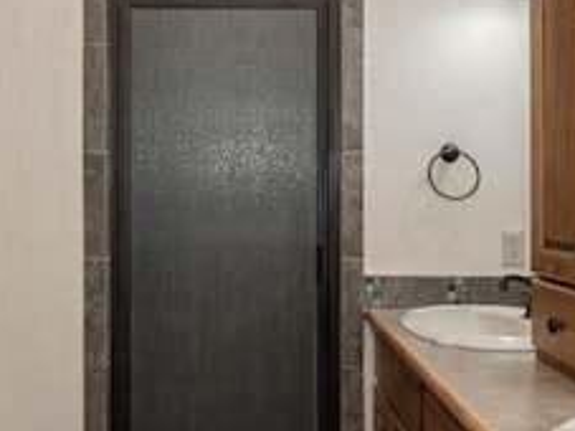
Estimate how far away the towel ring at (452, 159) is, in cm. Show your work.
Edges: (453, 142), (453, 202)
Actual size ≈ 19.6 cm
Size in pixels = 202 - 142 = 60 px
Focal length ≈ 780 px
Distance = focal length * actual size / size in pixels = 780 * 19.6 / 60 = 254.8 cm
